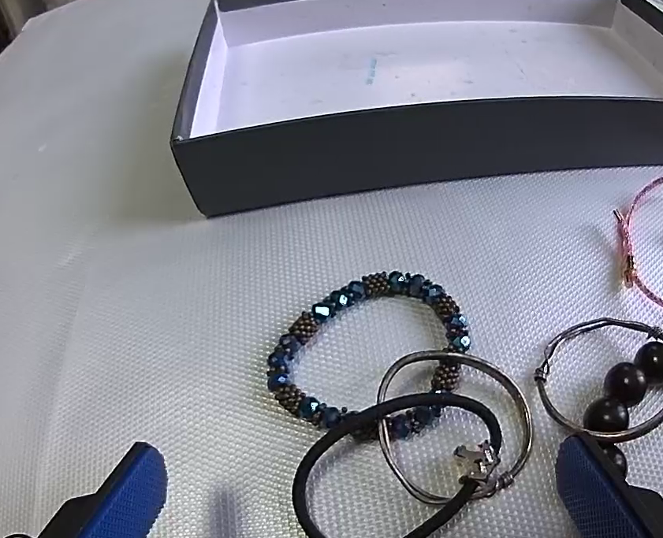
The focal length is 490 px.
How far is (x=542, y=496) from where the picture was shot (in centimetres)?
11.7

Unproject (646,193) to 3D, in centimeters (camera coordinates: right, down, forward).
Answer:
(14.4, -3.8, 18.8)

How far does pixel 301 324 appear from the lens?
0.155 meters

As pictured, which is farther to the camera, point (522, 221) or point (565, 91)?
point (565, 91)

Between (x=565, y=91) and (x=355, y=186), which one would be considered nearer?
(x=355, y=186)

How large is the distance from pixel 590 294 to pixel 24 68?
18.92 inches

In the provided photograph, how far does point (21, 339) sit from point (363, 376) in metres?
0.142

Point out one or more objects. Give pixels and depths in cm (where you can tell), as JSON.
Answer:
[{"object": "blue beaded bracelet", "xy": [300, 331]}, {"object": "shallow dark grey box", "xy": [441, 157], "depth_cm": 18.7}]

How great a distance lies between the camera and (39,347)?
0.552 feet

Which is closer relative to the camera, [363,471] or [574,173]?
[363,471]

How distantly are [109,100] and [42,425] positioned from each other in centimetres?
22.0

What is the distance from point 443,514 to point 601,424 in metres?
0.053

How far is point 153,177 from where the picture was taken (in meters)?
0.223

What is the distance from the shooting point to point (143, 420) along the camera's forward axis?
0.146 m

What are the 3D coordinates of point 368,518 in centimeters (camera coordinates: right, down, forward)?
(1.0, 6.8, 12.0)

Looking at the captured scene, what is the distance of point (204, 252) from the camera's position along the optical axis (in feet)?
0.616

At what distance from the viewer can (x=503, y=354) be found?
0.484 ft

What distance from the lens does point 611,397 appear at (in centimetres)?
12.5
